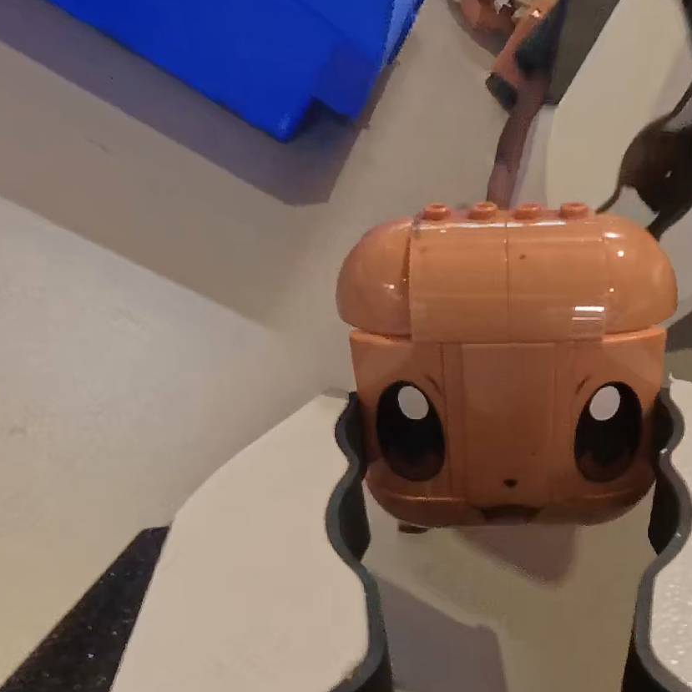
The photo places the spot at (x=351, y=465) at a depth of 0.10 meters.
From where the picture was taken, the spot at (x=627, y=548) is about 0.22 meters away.
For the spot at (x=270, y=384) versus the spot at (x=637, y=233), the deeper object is the spot at (x=270, y=384).
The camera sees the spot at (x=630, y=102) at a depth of 0.17 meters.
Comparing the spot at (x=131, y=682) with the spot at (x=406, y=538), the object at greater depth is the spot at (x=406, y=538).
